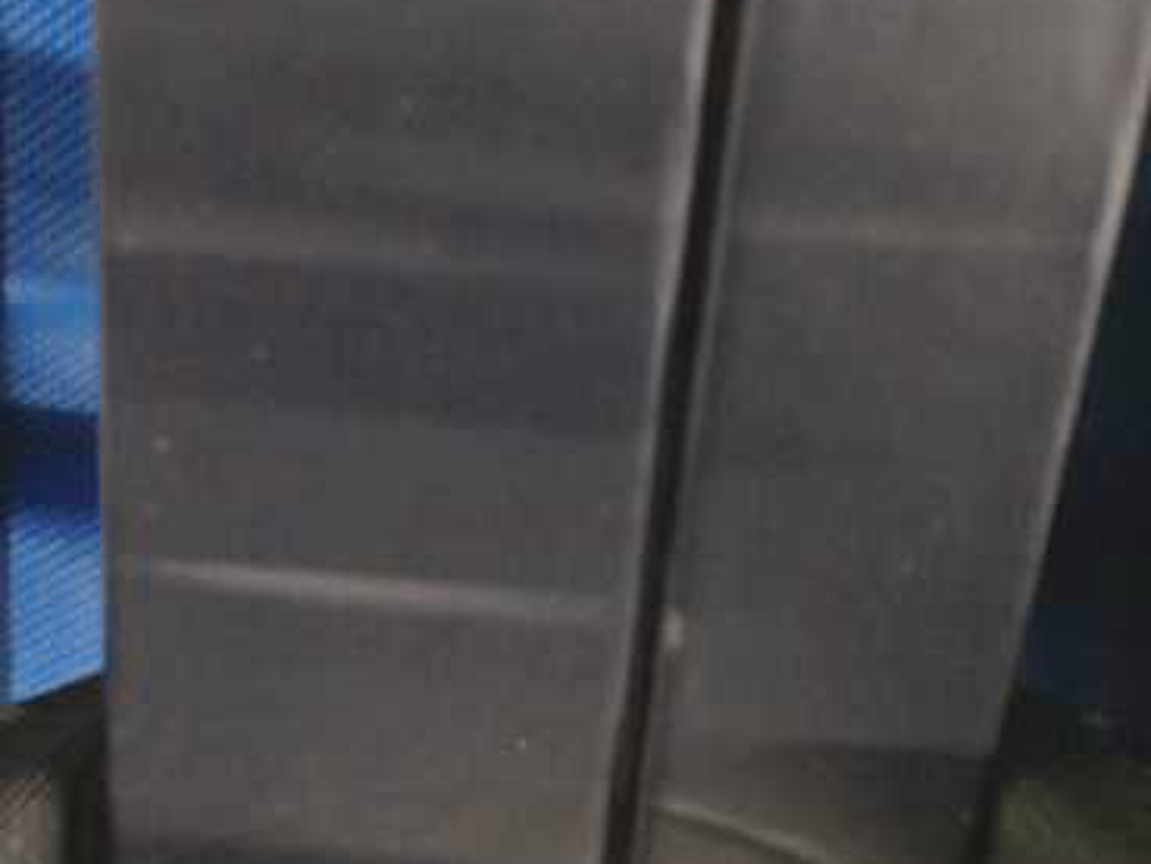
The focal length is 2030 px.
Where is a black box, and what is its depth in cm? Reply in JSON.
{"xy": [401, 120], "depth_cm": 9.0}
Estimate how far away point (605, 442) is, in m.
0.10
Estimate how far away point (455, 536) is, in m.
0.10
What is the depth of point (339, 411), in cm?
9.7
